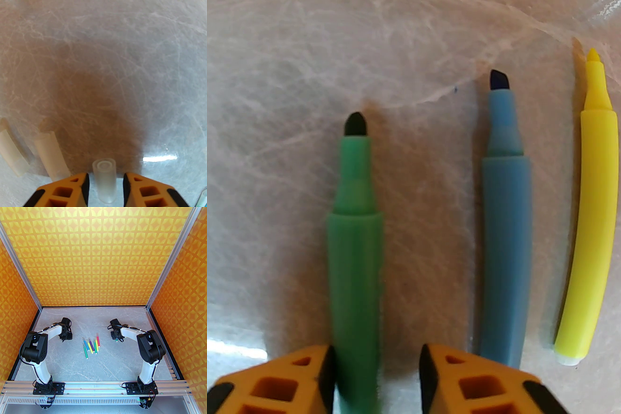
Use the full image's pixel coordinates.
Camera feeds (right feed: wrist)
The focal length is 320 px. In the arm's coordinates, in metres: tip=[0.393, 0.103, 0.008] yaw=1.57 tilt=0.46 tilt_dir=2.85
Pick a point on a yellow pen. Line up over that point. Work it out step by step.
Yellow pen: at (590, 233)
Going straight down, the gripper lands at: (376, 347)
Gap right in the image ≈ 0.076 m
Gap up in the image ≈ 0.033 m
Image right, in the arm's axes = (cos(yaw), sin(yaw)) = (cos(1.57), sin(1.57)) = (0.001, 1.000)
Image up, in the arm's axes = (-sin(yaw), cos(yaw)) = (-1.000, 0.001)
Move = gap right × image right + gap up × image up = 0.076 × (0.001, 1.000) + 0.033 × (-1.000, 0.001) = (-0.033, 0.076) m
Target = tip + move = (0.393, 0.103) + (-0.033, 0.076) = (0.360, 0.179) m
Length of the move = √((-0.033)² + 0.076²) = 0.083 m
Already lined up (within 0.02 m)? 0.083 ≥ 0.02, so no
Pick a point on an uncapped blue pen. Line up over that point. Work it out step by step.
Uncapped blue pen: at (506, 252)
Going straight down, the gripper lands at: (376, 347)
Gap right in the image ≈ 0.037 m
Gap up in the image ≈ 0.031 m
Image right, in the arm's axes = (cos(yaw), sin(yaw)) = (cos(1.57), sin(1.57)) = (0.001, 1.000)
Image up, in the arm's axes = (-sin(yaw), cos(yaw)) = (-1.000, 0.001)
Move = gap right × image right + gap up × image up = 0.037 × (0.001, 1.000) + 0.031 × (-1.000, 0.001) = (-0.031, 0.037) m
Target = tip + move = (0.393, 0.103) + (-0.031, 0.037) = (0.362, 0.140) m
Length of the move = √((-0.031)² + 0.037²) = 0.048 m
Already lined up (within 0.02 m)? 0.048 ≥ 0.02, so no
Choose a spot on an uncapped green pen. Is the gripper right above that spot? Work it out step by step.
Uncapped green pen: at (355, 238)
Going straight down, the gripper lands at: (376, 347)
Gap right in the image ≈ -0.006 m
Gap up in the image ≈ 0.038 m
Image right, in the arm's axes = (cos(yaw), sin(yaw)) = (cos(1.57), sin(1.57)) = (0.001, 1.000)
Image up, in the arm's axes = (-sin(yaw), cos(yaw)) = (-1.000, 0.001)
Move = gap right × image right + gap up × image up = -0.006 × (0.001, 1.000) + 0.038 × (-1.000, 0.001) = (-0.038, -0.006) m
Target = tip + move = (0.393, 0.103) + (-0.038, -0.006) = (0.355, 0.097) m
Length of the move = √((-0.038)² + (-0.006)²) = 0.038 m
Lined up (within 0.02 m)? 0.038 ≥ 0.02, so no
